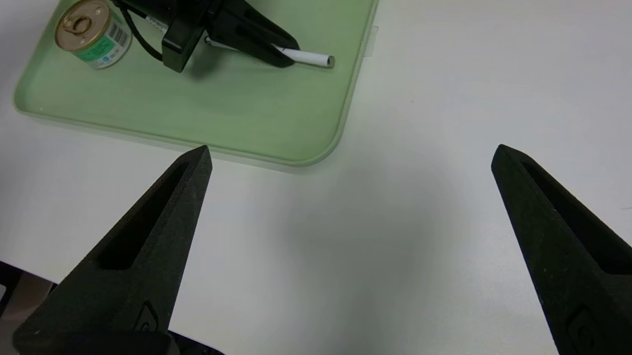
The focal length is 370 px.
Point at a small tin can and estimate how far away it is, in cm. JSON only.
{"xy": [91, 32], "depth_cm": 36.0}
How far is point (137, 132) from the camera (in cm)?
34.5
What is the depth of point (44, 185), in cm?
36.4
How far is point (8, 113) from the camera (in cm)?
41.3
